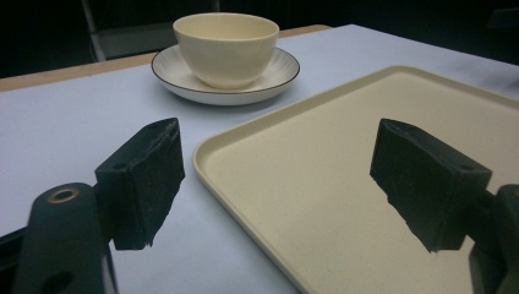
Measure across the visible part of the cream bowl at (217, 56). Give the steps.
True size ≈ 10.1 cm
Opposite edges: (180, 50), (273, 50)
Size in the image = 273 - 180 = 93 px
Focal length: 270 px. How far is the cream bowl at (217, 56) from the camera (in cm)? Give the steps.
Depth = focal length × true size / size in the image = 270 × 10.1 / 93 = 29.3 cm
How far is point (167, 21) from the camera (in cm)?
167.4
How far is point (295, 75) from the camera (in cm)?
31.0
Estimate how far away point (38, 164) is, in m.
0.21
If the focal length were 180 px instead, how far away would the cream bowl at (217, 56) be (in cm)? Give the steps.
Depth = focal length × true size / size in the image = 180 × 10.1 / 93 = 19.5 cm
